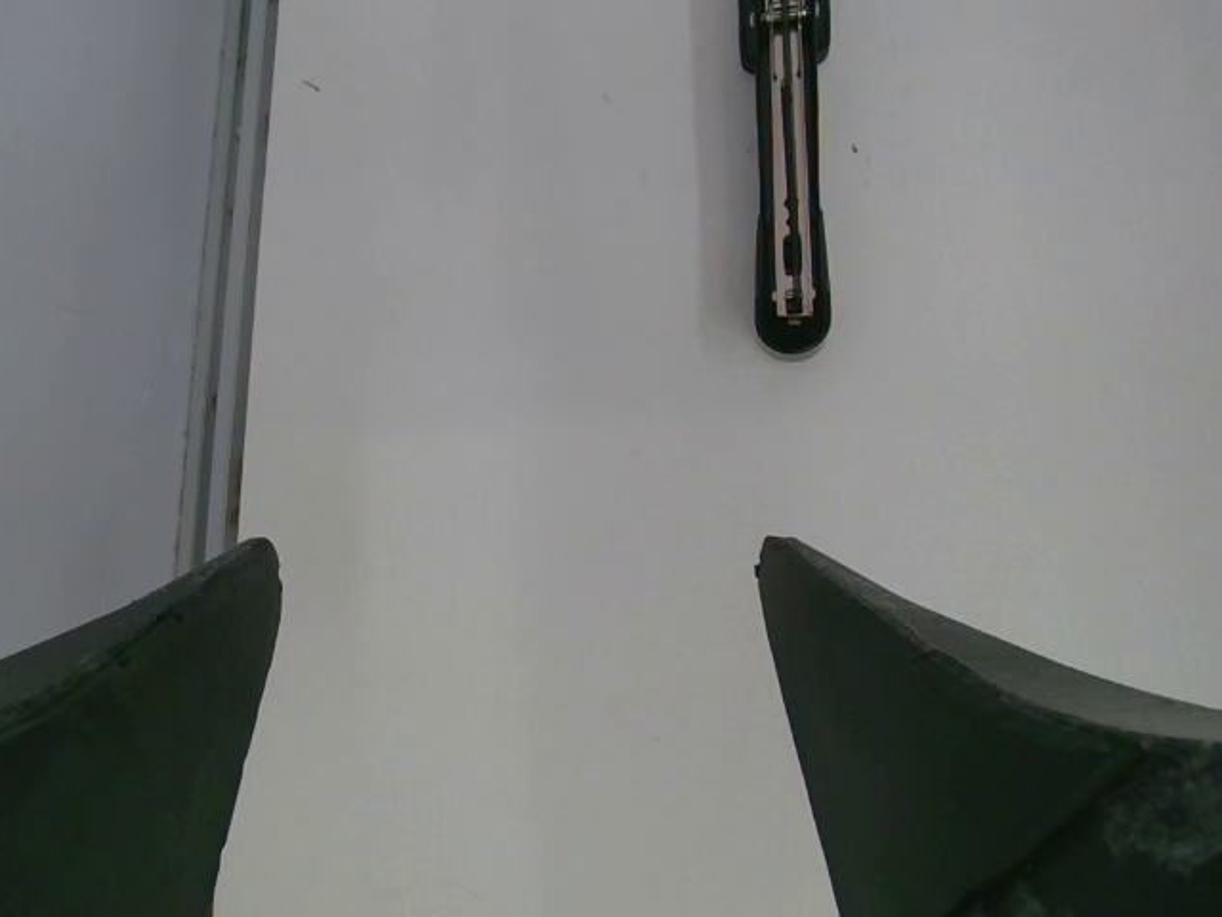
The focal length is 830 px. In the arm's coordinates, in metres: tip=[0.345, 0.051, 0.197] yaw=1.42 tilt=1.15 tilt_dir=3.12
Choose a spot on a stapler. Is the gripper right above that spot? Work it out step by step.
Stapler: pixel (789, 172)
Spot straight below the gripper: (656, 621)
Offset right in the image ~ 0.063 m
Offset up in the image ~ 0.169 m
Image right, in the arm's axes = (cos(yaw), sin(yaw)) = (cos(1.42), sin(1.42)) = (0.150, 0.989)
Image up, in the arm's axes = (-sin(yaw), cos(yaw)) = (-0.989, 0.150)
Move = offset right * image right + offset up * image up = 0.063 * (0.150, 0.989) + 0.169 * (-0.989, 0.150) = (-0.158, 0.088) m
Target = tip + move = (0.345, 0.051) + (-0.158, 0.088) = (0.187, 0.139) m
Distance to move = sqrt((-0.158)**2 + 0.088**2) = 0.181 m
Lined up (within 0.02 m)? 0.181 >= 0.02, so no
